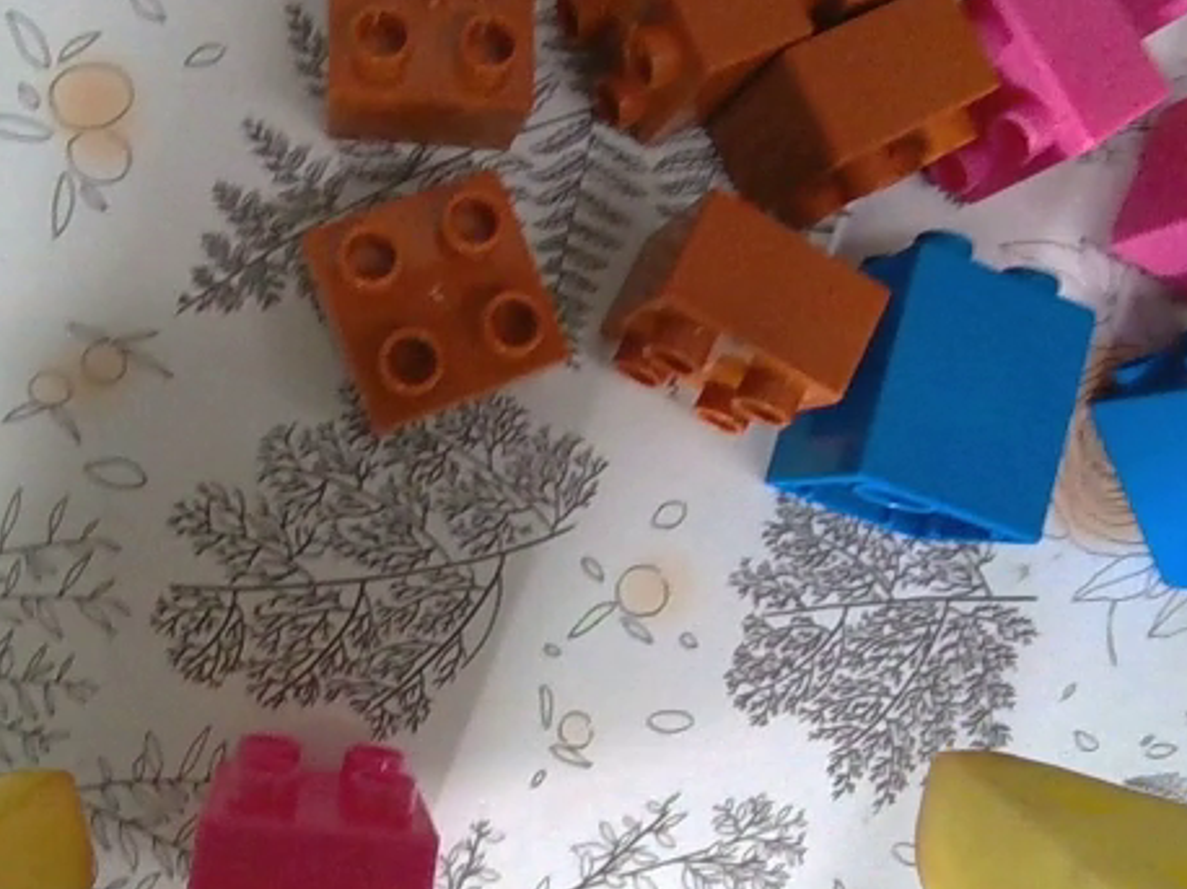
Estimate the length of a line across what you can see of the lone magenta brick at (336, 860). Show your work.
True span: about 3.0 cm
Endpoints: (195, 848), (433, 869)
Apparent span = sqrt((433 - 195)^2 + (869 - 848)^2) = 239 px
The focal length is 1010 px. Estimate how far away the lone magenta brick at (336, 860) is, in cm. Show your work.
Distance from the camera = focal length * true span / apparent span = 1010 * 3.0 / 239 = 12.7 cm
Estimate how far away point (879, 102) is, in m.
0.152
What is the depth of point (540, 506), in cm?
17.0
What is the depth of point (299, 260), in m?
0.166
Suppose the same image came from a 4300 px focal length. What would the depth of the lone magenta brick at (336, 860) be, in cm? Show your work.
Distance from the camera = focal length * true span / apparent span = 4300 * 3.0 / 239 = 54.0 cm
